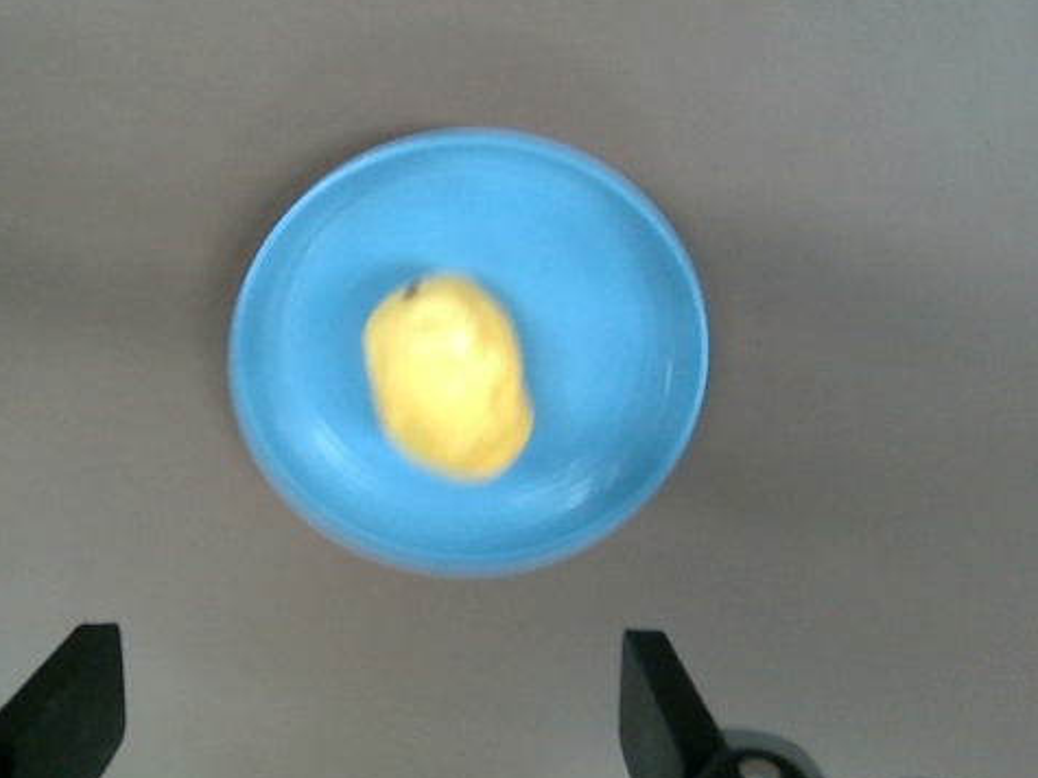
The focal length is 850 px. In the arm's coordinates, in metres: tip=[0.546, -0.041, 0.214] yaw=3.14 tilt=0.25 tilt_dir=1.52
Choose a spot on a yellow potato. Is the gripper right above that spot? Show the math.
Yellow potato: at (442, 352)
Where the gripper would land: (408, 331)
Offset right in the image ~ 0.013 m
Offset up in the image ~ -0.007 m
Image right, in the arm's axes = (cos(yaw), sin(yaw)) = (cos(3.14), sin(3.14)) = (-1.000, 0.002)
Image up, in the arm's axes = (-sin(yaw), cos(yaw)) = (-0.002, -1.000)
Move = offset right * image right + offset up * image up = 0.013 * (-1.000, 0.002) + (-0.007) * (-0.002, -1.000) = (-0.013, 0.007) m
Goal = tip + move = (0.546, -0.041) + (-0.013, 0.007) = (0.533, -0.034) m
Distance to move = sqrt((-0.013)**2 + 0.007**2) = 0.015 m
Lined up (within 0.02 m)? 0.015 < 0.02, so yes
